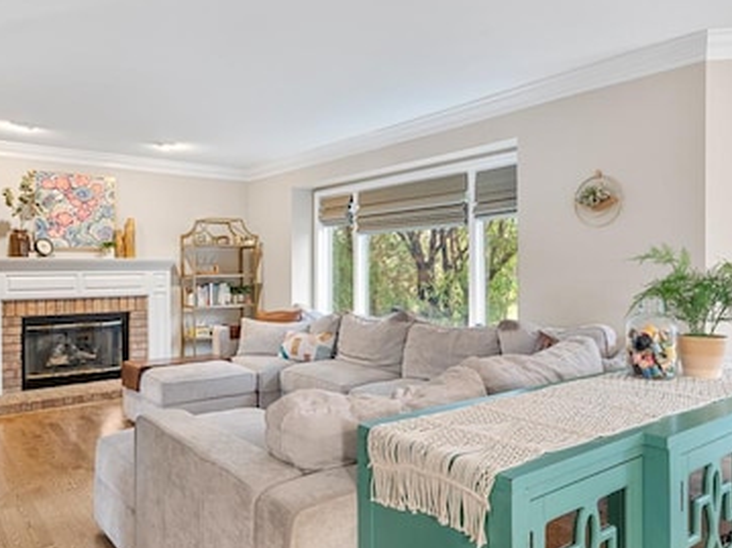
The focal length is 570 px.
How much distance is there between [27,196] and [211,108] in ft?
7.35

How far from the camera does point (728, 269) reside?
1.94 metres

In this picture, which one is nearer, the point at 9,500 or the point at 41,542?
the point at 41,542

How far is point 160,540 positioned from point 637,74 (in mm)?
3183

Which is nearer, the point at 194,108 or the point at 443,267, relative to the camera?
the point at 194,108

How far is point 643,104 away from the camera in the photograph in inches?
125

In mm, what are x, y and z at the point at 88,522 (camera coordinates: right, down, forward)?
(-1324, 1185, 2692)

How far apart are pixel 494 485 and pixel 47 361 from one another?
17.9 ft

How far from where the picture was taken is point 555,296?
3.58 m

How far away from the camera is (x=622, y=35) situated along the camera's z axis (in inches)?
114

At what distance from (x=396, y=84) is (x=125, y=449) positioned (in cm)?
260

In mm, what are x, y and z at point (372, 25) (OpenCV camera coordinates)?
(26, -1180, 2737)

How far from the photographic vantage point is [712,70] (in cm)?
293

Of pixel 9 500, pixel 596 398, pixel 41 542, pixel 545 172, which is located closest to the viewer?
pixel 596 398

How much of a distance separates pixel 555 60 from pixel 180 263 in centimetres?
429

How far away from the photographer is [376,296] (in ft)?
18.5

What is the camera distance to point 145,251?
593 cm

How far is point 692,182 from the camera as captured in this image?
2.97 metres

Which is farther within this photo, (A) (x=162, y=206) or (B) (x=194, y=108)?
(A) (x=162, y=206)

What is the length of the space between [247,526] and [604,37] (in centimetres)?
279

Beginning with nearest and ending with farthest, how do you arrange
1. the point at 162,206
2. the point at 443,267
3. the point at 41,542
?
the point at 41,542, the point at 443,267, the point at 162,206

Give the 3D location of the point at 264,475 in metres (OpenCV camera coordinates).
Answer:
(-0.25, 0.49, 1.39)

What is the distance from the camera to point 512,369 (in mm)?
1960
